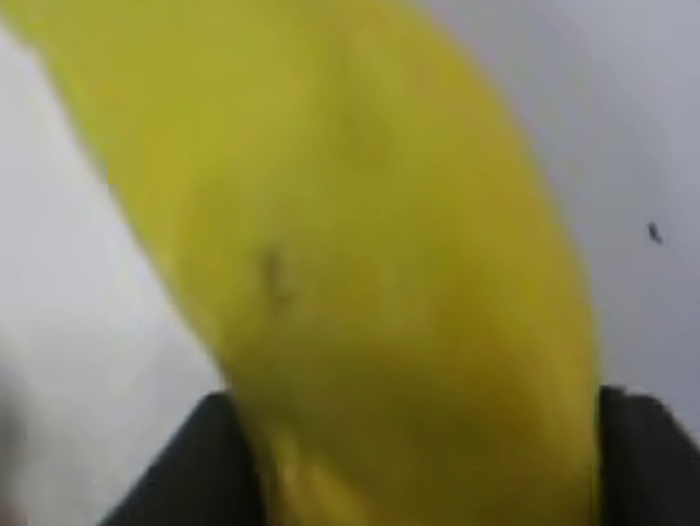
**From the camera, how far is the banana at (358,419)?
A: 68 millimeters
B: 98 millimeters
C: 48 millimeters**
B

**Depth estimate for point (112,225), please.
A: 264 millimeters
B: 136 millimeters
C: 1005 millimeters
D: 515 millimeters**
B

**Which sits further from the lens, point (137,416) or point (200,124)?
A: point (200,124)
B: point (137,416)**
B

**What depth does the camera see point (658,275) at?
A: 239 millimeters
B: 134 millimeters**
B

